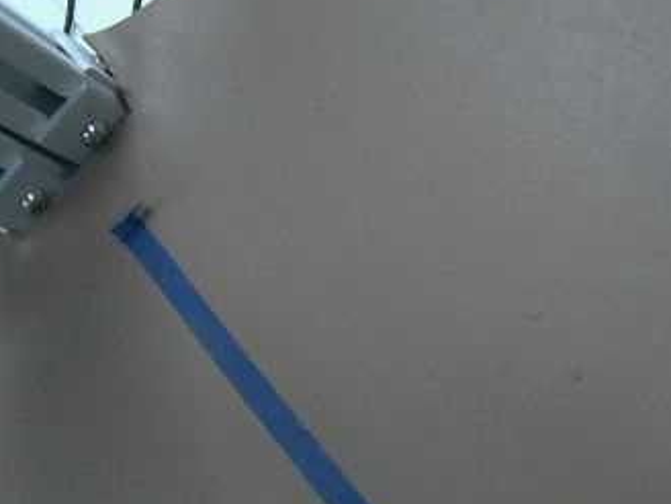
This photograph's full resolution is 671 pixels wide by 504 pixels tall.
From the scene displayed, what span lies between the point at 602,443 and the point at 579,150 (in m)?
0.087

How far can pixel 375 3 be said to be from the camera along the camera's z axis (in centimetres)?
32.7

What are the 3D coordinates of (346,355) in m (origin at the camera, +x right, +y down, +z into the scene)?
(0.003, 0.032, 0.291)

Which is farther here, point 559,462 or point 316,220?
point 316,220

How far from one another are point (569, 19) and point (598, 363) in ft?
0.356

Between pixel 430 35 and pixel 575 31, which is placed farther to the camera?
pixel 430 35

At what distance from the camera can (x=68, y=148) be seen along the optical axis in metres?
0.351

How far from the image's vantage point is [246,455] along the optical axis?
297 millimetres

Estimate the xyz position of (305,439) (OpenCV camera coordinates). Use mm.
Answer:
(-9, 57, 289)

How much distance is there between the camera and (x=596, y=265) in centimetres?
26.2

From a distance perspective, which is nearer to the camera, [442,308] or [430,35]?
[442,308]

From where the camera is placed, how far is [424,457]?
0.268 m

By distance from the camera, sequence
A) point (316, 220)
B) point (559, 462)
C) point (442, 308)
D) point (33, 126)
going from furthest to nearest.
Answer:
point (33, 126) → point (316, 220) → point (442, 308) → point (559, 462)

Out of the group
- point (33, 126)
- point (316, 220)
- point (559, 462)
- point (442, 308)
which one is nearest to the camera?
point (559, 462)

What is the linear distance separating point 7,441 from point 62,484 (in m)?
0.031

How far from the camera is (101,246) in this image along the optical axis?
349 millimetres

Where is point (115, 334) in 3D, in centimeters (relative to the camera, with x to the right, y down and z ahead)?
(-7.5, 2.9, 33.5)

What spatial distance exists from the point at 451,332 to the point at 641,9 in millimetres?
112

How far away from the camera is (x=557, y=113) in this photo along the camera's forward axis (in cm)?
28.2

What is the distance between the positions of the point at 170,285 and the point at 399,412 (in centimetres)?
9.8

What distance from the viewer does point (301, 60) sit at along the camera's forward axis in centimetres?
33.4

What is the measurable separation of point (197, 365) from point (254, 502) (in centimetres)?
5.1

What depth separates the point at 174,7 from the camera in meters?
0.366
